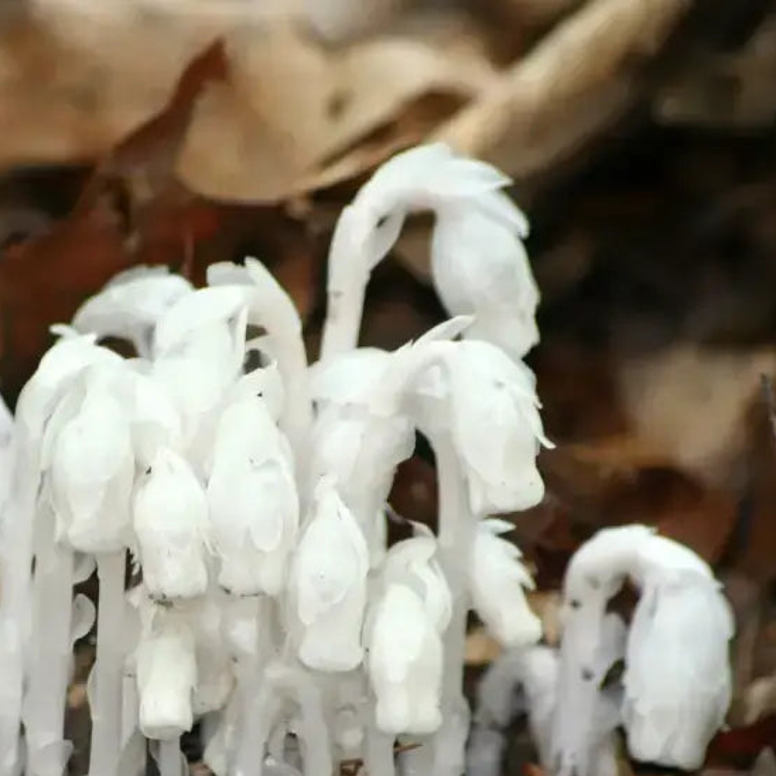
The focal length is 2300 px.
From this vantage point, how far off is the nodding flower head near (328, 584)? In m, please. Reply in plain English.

The nodding flower head near (328, 584) sits about 0.358 m away.

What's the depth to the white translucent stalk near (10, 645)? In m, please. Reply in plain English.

I'd estimate 0.385 m.

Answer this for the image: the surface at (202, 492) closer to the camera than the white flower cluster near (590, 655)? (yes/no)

Yes

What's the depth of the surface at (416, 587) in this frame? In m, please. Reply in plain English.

Approximately 0.377 m.

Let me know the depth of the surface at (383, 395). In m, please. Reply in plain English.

I'd estimate 0.379 m.

